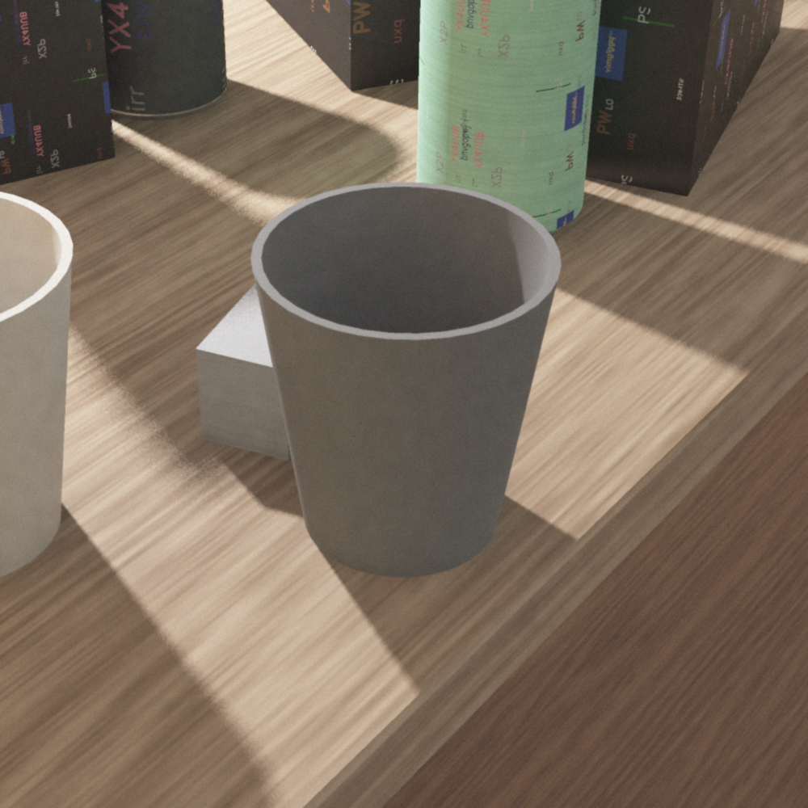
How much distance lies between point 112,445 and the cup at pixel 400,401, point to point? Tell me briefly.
Approximately 14.3 cm.

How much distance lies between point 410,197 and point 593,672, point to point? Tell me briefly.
Approximately 120.5 cm.

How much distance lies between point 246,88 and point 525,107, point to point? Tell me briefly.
Approximately 20.3 cm.

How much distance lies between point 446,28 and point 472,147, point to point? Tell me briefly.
Approximately 4.8 cm.

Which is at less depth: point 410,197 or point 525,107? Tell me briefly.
Point 410,197, by the look of it.

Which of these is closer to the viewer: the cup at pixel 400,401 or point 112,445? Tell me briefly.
The cup at pixel 400,401, I think.

